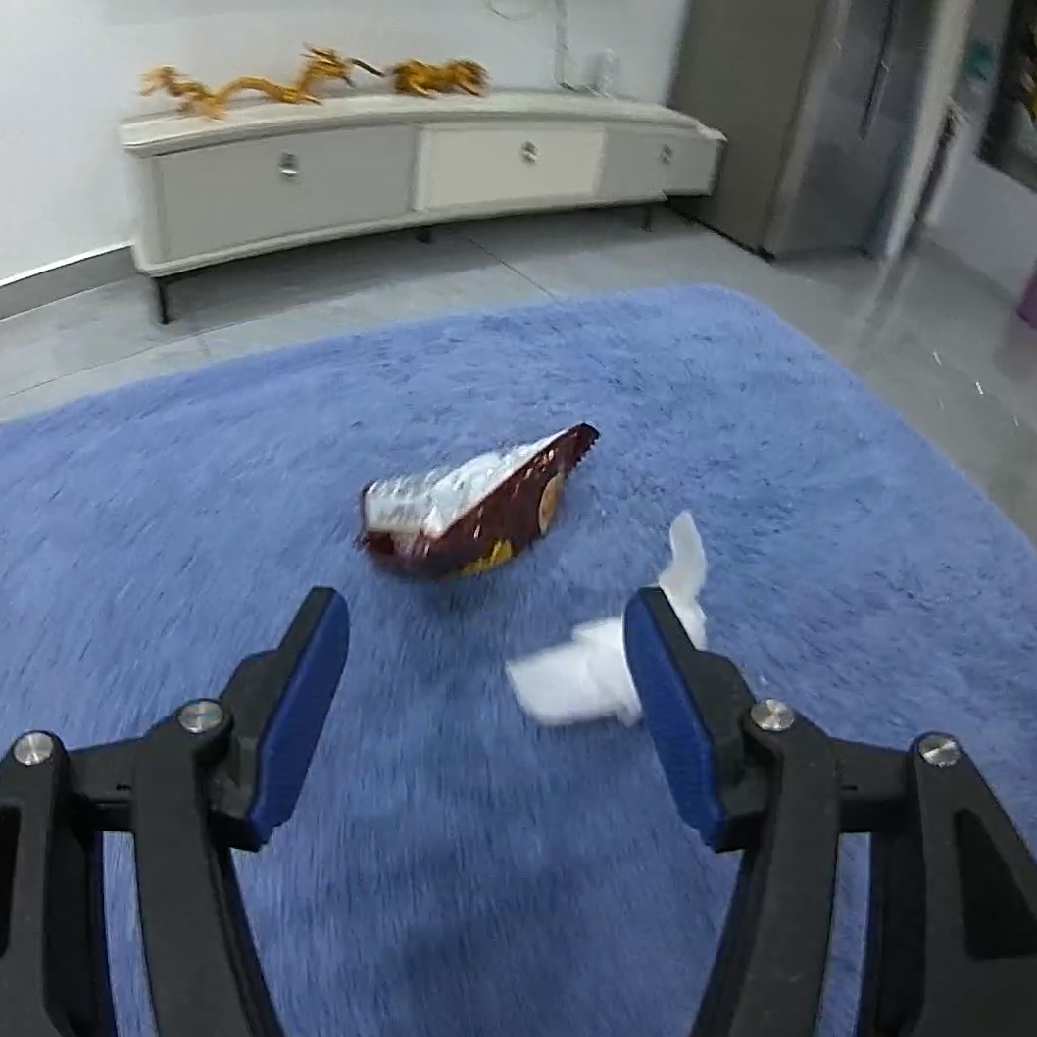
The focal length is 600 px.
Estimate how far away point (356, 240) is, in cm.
150.8
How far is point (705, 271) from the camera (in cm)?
167.4
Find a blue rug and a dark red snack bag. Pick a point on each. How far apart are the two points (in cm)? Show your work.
Blue rug: at (476, 879), depth ≈ 13.4 cm
Dark red snack bag: at (449, 521), depth ≈ 18.8 cm
Gap across the image ≈ 9.6 cm
Depth gap = 18.8 - 13.4 = 5.4 cm
Distance = √(gap across the image² + depth gap²) = √(9.6² + 5.4²) = 11.0 cm
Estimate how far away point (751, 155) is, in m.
1.745
